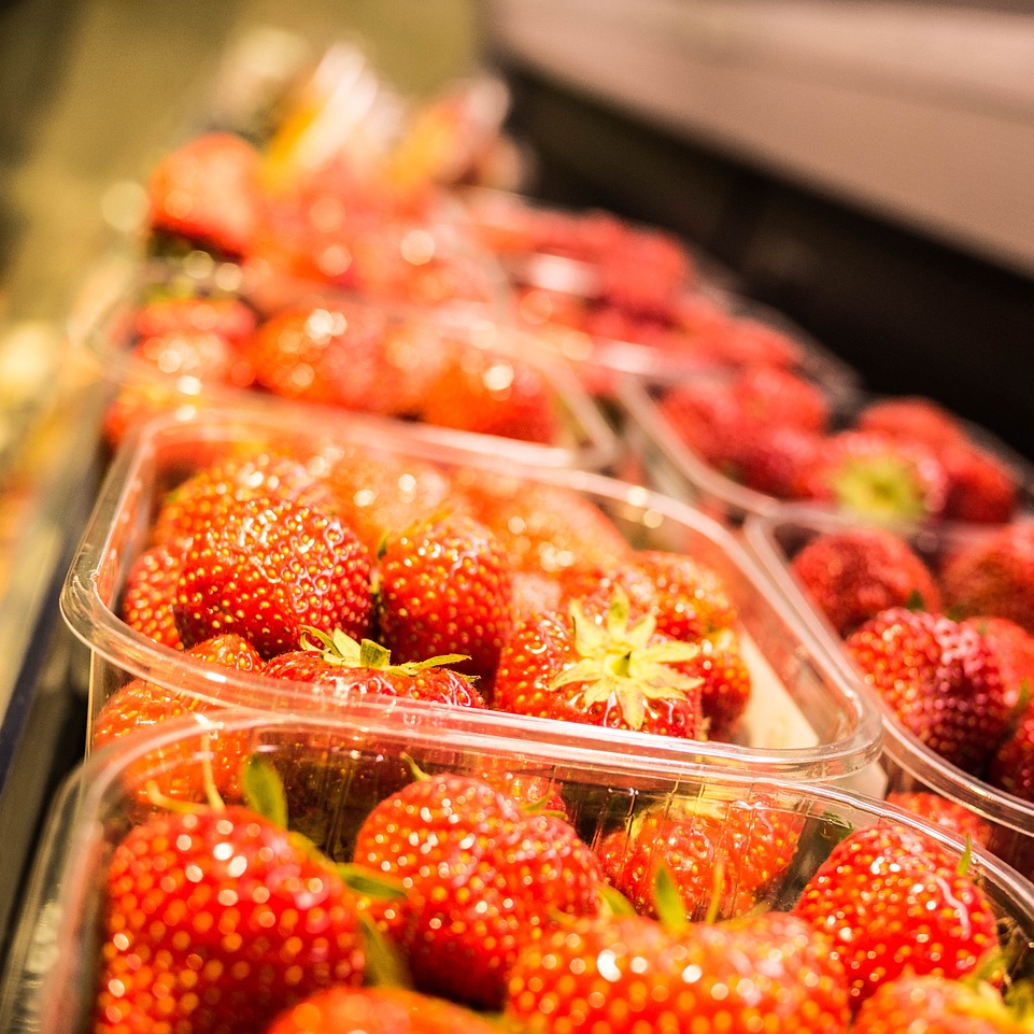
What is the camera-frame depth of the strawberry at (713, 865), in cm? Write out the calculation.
Edge pixels: (595, 850), (797, 846)
Actual span across the line of sight ≈ 3.9 cm
Apparent span = √((797 - 595)² + (850 - 846)²) = 202 px
Focal length ≈ 1610 px
Distance from the camera = focal length · actual span / apparent span = 1610 · 3.9 / 202 = 31.1 cm
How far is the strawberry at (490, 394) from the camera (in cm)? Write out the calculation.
Edge pixels: (424, 397), (558, 420)
Actual span across the line of sight ≈ 4.4 cm
Apparent span = √((558 - 424)² + (420 - 397)²) = 136 px
Distance from the camera = focal length · actual span / apparent span = 1610 · 4.4 / 136 = 52.1 cm
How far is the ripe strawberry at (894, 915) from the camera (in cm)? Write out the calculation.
Edge pixels: (863, 828), (956, 979)
Actual span across the line of sight ≈ 3.2 cm
Apparent span = √((956 - 863)² + (979 - 828)²) = 177 px
Distance from the camera = focal length · actual span / apparent span = 1610 · 3.2 / 177 = 29.1 cm
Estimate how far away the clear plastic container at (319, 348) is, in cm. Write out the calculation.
Edge pixels: (87, 341), (574, 372)
Actual span across the line of sight ≈ 16.7 cm
Apparent span = √((574 - 87)² + (372 - 341)²) = 488 px
Distance from the camera = focal length · actual span / apparent span = 1610 · 16.7 / 488 = 55.1 cm
